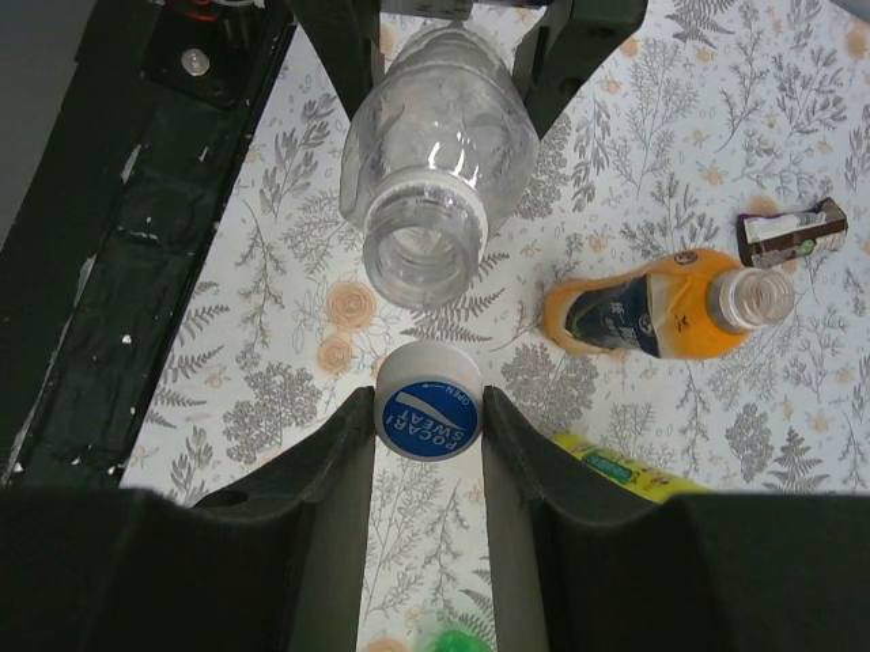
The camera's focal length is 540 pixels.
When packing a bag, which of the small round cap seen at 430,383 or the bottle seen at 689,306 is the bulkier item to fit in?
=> the bottle
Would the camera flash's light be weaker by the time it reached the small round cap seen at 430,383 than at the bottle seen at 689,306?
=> no
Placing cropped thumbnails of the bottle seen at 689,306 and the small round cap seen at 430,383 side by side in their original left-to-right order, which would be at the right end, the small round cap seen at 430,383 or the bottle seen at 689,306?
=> the bottle
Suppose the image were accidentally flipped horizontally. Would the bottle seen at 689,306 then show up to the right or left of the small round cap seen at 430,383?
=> left
